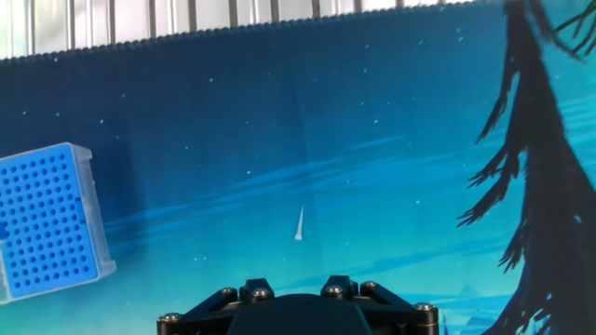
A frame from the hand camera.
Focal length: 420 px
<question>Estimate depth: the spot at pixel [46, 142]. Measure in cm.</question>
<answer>40.6 centimeters</answer>
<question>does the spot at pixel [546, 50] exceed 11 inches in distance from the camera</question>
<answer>yes</answer>
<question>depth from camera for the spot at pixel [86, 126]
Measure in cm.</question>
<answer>40.6 centimeters</answer>
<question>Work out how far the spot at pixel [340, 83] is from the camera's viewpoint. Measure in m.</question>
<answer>0.402 meters</answer>
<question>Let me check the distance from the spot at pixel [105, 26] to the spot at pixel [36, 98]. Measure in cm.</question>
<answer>9.6 centimeters</answer>
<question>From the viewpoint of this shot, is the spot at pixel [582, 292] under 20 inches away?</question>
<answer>yes</answer>
